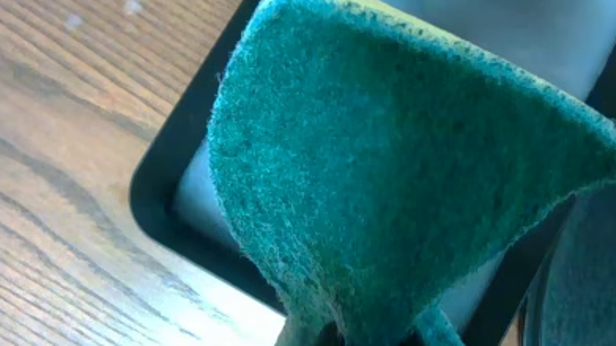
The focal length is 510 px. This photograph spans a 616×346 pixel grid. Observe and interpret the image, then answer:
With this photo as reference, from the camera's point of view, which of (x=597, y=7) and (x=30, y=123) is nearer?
(x=597, y=7)

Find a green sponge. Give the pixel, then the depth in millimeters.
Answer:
[397, 153], 82 millimeters

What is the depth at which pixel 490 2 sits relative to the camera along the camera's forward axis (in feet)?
0.917

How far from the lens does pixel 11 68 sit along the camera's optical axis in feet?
0.991

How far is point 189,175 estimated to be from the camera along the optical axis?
0.923ft

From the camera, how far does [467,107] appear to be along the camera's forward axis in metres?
0.079

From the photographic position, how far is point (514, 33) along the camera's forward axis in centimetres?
27.7

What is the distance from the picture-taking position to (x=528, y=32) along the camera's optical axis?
27.6 cm

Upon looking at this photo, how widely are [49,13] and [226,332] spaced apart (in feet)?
0.666

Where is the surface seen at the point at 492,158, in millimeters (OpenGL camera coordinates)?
(30, 2, -80)

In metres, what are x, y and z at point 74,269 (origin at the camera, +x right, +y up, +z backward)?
(-0.123, -0.052, -0.289)

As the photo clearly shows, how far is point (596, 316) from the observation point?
25.8cm

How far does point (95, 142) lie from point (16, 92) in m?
0.053

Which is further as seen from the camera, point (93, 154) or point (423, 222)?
point (93, 154)

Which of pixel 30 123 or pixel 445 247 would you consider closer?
pixel 445 247

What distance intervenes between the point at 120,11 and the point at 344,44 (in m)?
0.253

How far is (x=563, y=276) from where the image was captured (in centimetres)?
26.2

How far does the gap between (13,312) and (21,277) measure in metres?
0.018
